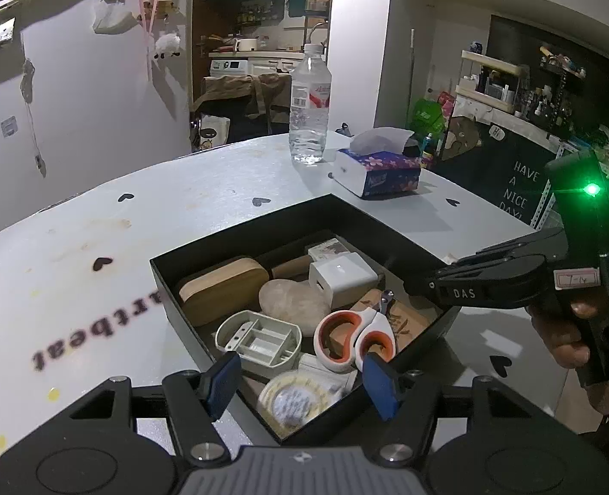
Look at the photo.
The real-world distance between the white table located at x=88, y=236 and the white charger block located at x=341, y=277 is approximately 34cm.
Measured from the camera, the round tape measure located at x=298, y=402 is 19cm away.
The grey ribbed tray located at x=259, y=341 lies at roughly 24cm from the camera.
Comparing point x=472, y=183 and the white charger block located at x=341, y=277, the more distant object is point x=472, y=183.
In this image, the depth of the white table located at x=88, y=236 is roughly 37cm.
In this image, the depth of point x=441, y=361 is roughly 25cm.
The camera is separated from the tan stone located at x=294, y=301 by 26cm.
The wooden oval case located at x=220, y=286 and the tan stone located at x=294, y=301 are 6cm apart.
